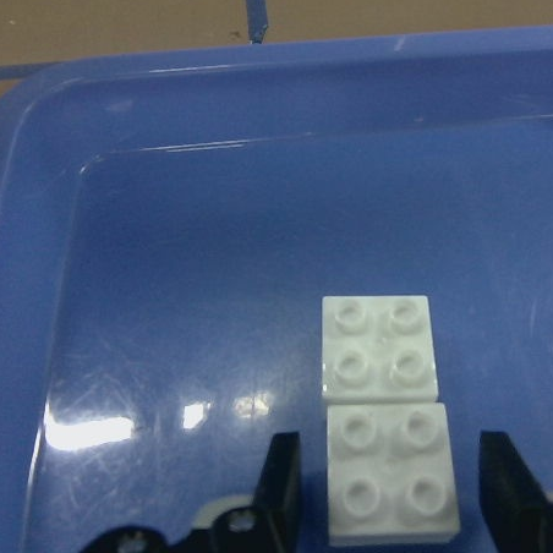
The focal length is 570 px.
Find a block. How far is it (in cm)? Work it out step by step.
Pixel: (392, 488)
Opposite edges: (328, 475), (453, 472)
Apparent size = sqrt((453 - 328)^2 + (475 - 472)^2) = 125 px
Physical size ≈ 3.2 cm
Depth = focal length * physical size / apparent size = 570 * 3.2 / 125 = 14.6 cm
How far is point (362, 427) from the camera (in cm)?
14.8
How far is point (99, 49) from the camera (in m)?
0.272
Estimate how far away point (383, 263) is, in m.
0.201
